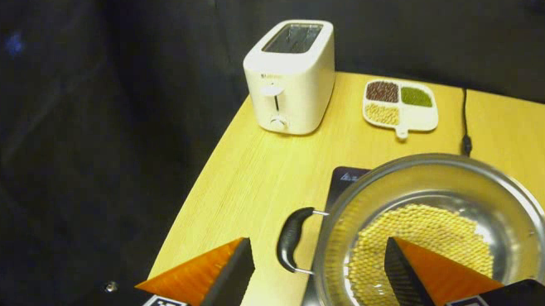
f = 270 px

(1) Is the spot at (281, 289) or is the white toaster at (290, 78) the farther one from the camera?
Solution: The white toaster at (290, 78).
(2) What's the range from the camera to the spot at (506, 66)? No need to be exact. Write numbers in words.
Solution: Forty-one centimetres.
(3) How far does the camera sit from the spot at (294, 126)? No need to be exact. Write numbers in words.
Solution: Forty-five centimetres.
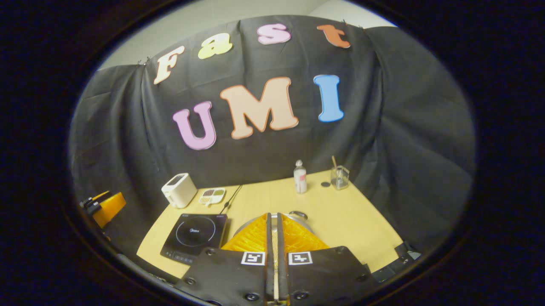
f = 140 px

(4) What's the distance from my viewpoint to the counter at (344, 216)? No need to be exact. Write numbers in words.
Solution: Forty-five centimetres.
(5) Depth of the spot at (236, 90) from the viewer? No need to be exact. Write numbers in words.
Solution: Sixty-five centimetres.
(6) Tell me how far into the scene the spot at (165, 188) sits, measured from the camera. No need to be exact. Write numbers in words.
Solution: Sixty centimetres.
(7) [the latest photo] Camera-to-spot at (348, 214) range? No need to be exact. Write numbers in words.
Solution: Forty-six centimetres.
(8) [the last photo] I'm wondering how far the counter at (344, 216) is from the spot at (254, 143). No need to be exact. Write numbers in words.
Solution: Sixty-three centimetres.
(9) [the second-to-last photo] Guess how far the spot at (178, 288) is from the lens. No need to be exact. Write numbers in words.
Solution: Nine centimetres.
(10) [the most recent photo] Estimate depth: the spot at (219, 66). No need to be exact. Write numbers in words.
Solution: Fifty-eight centimetres.
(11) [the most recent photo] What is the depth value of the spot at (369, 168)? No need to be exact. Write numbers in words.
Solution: Eighty-two centimetres.
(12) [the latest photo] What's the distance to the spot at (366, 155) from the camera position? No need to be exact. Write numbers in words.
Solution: Eighty-two centimetres.
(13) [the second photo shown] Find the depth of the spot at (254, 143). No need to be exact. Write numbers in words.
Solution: Seventy-eight centimetres.
